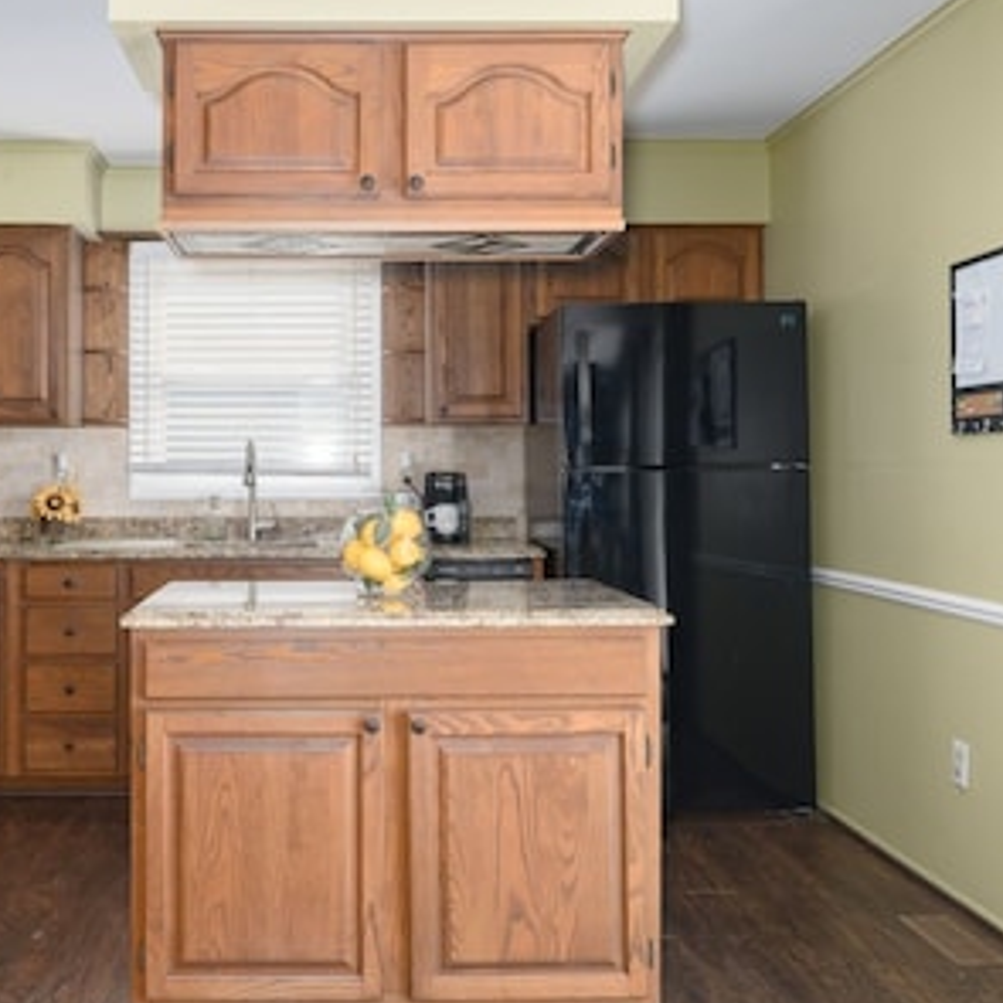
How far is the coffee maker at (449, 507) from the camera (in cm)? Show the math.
Endpoints: (445, 469), (447, 545)
True span ≈ 30.2 cm
Span in pixels = √((447 − 445)² + (545 − 469)²) = 76 px
Focal length ≈ 1230 px
Distance from the camera = focal length × true span ÷ span in pixels = 1230 × 30.2 ÷ 76 = 488.8 cm
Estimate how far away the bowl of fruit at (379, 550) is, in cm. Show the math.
Endpoints: (392, 495), (392, 594)
True span ≈ 22.2 cm
Span in pixels = 594 − 495 = 99 px
Distance from the camera = focal length × true span ÷ span in pixels = 1230 × 22.2 ÷ 99 = 275.8 cm
